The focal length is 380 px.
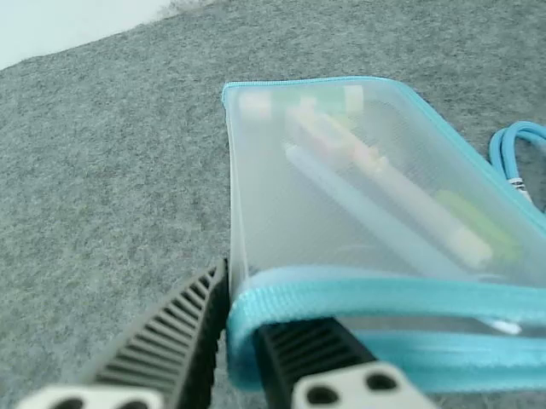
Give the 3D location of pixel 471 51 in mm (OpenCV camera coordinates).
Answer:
(148, -114, 287)

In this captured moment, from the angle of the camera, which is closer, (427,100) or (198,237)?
(198,237)

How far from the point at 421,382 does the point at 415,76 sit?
0.23 metres

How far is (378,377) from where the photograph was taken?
7.3 cm

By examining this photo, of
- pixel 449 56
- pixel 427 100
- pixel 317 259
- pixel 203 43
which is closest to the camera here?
pixel 317 259

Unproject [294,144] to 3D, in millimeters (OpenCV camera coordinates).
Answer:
(15, -39, 246)

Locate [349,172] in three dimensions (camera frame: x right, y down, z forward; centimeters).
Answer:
(4.6, -1.9, 22.9)

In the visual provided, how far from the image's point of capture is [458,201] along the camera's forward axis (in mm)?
210

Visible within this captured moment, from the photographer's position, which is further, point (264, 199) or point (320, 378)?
point (264, 199)

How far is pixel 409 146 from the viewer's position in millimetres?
237

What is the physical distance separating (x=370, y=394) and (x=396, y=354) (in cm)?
4.8

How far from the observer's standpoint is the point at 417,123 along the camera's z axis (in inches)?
9.75

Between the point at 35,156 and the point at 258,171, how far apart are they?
0.17 m

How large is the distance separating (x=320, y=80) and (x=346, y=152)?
73 mm

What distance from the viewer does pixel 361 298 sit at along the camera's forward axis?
100mm

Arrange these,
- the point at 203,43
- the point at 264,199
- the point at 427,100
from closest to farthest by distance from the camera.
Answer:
1. the point at 264,199
2. the point at 427,100
3. the point at 203,43

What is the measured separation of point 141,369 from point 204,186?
0.18 m

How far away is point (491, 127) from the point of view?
0.25 meters

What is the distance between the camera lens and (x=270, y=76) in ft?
0.99

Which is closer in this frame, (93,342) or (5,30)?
(93,342)

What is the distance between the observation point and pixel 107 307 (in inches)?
8.33

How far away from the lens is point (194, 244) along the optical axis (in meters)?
0.23

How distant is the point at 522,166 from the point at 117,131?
0.27 metres
